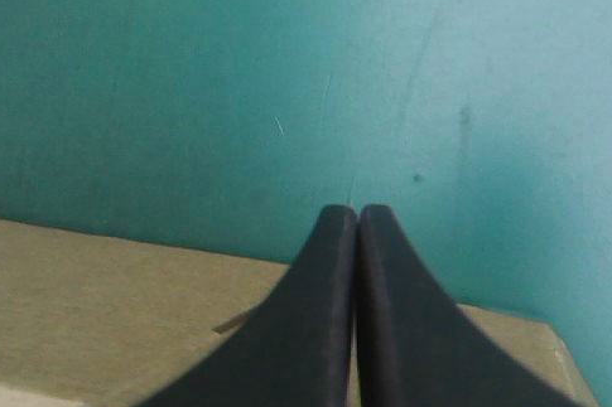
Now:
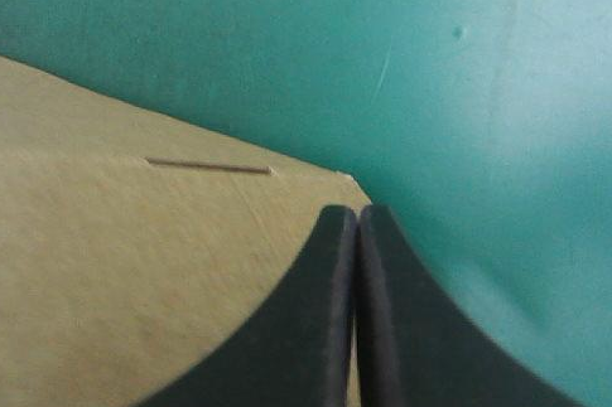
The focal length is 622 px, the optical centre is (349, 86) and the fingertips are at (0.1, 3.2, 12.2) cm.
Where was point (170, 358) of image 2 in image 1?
out of view
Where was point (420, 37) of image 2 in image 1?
[382, 180]
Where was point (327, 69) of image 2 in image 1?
[295, 211]
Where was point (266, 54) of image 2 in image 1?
[229, 196]
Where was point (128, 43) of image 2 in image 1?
[73, 185]
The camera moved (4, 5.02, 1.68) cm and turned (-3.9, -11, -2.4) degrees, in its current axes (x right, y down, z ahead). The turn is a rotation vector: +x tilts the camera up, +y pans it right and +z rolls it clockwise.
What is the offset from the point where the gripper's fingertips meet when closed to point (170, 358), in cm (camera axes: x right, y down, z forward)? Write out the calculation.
Same point in image 1: out of view, so can't triangulate
Estimated depth ≈ 13.5 cm
Right of the camera = (x - centre x) × depth / focal length = (170 - 349) × 13.5 / 622 = -3.9 cm
Down from the camera = (y - centre y) × depth / focal length = (358 - 86) × 13.5 / 622 = 5.9 cm
From the fingertips = (right, down, depth) - fingertips = (-3.9, 5.9, 13.5) - (0.1, 3.2, 12.2) = (-4.0, 2.7, 1.3) cm
Is that point where the fingertips would close? no
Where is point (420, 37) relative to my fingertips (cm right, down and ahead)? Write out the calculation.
Same point in image 1: (382, 180)
Lens distortion: small
Corrected for the turn = (382, 180) rotated by (3.9, 11, 2.4) degrees = (501, 143)
Parallax in y = 143 - 37 = 106 px
Pixels from centre = 143 - 86 = 57 px
Depth = (focal length × move down - pixels from centre × move ahead) / parallax = (622 × 5.02 - 57 × 1.68) / 106 = (3122.44 - 95.76) / 106 = 3026.68 / 106 = 28.6 cm
Right of the camera = (x - centre x) × depth / focal length = (420 - 349) × 28.6 / 622 = 3.3 cm
Down from the camera = (y - centre y) × depth / focal length = (37 - 86) × 28.6 / 622 = -2.3 cm
From the fingertips = (right, down, depth) - fingertips = (3.3, -2.3, 28.6) - (0.1, 3.2, 12.2) = (3.2, -5.5, 16.4) cm
Is that point where the fingertips would close? no
